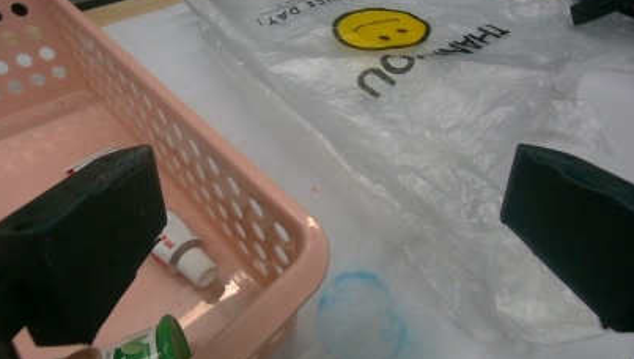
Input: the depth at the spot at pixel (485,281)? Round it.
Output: 19 cm
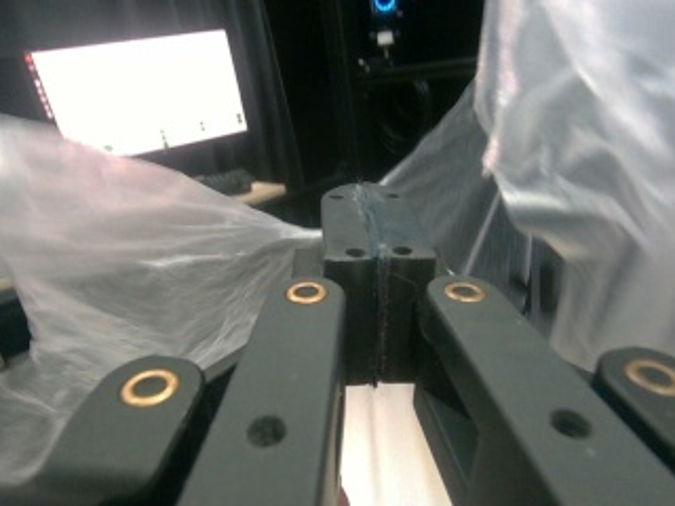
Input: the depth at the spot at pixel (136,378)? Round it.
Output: 6 cm
